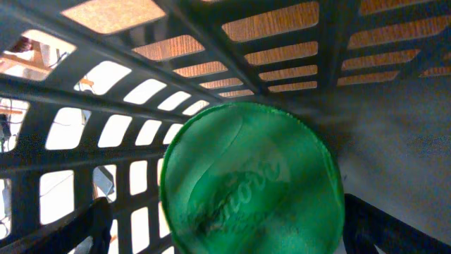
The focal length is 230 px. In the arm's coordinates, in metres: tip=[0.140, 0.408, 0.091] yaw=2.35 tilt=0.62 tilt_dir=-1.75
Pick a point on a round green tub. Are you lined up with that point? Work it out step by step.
Round green tub: at (250, 176)
Where the gripper would land if it went straight down: (224, 208)
Error right in the image ≈ 0.015 m
Error up in the image ≈ 0.017 m
Image right, in the arm's axes = (cos(yaw), sin(yaw)) = (cos(2.35), sin(2.35)) = (-0.703, 0.711)
Image up, in the arm's axes = (-sin(yaw), cos(yaw)) = (-0.711, -0.703)
Move = error right * image right + error up * image up = 0.015 * (-0.703, 0.711) + 0.017 * (-0.711, -0.703) = (-0.023, -0.001) m
New position = tip + move = (0.140, 0.408) + (-0.023, -0.001) = (0.117, 0.407) m
Distance to move = sqrt((-0.023)^2 + (-0.001)^2) = 0.023 m
Lined up (within 0.02 m)? 0.023 >= 0.02, so no
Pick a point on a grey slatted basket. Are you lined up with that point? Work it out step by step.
Grey slatted basket: at (394, 141)
Where the gripper would land if it went straight down: (224, 208)
Error right in the image ≈ 0.078 m
Error up in the image ≈ 0.028 m
Image right, in the arm's axes = (cos(yaw), sin(yaw)) = (cos(2.35), sin(2.35)) = (-0.703, 0.711)
Image up, in the arm's axes = (-sin(yaw), cos(yaw)) = (-0.711, -0.703)
Move = error right * image right + error up * image up = 0.078 * (-0.703, 0.711) + 0.028 * (-0.711, -0.703) = (-0.075, 0.036) m
New position = tip + move = (0.140, 0.408) + (-0.075, 0.036) = (0.065, 0.444) m
Distance to move = sqrt((-0.075)^2 + 0.036^2) = 0.083 m
Lined up (within 0.02 m)? 0.083 >= 0.02, so no
